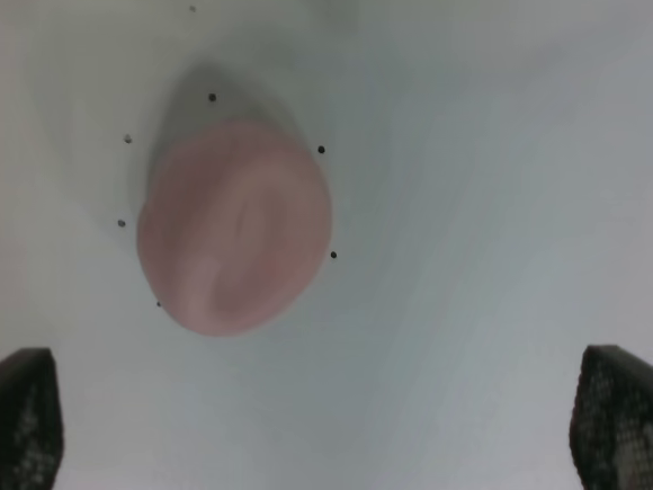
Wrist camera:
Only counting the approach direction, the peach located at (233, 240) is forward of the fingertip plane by 9.1 cm.
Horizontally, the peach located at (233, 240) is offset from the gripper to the left.
